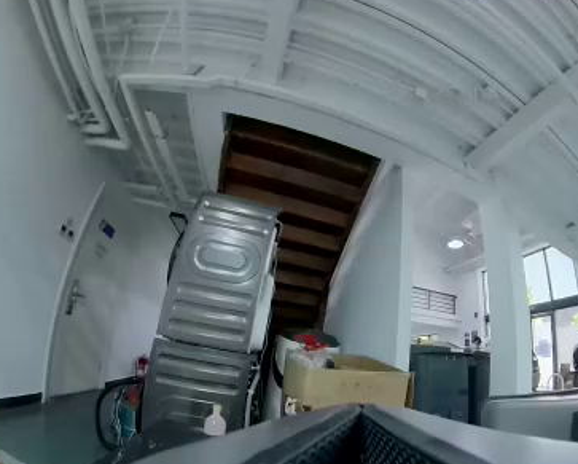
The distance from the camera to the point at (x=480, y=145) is 157.7 centimeters.
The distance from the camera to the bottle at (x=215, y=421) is 71.7 centimeters.
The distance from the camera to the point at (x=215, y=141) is 203.5 centimeters.
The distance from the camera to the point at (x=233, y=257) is 132.7 centimeters.
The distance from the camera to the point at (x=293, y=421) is 8.0 centimeters.
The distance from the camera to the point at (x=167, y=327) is 113.3 centimeters.
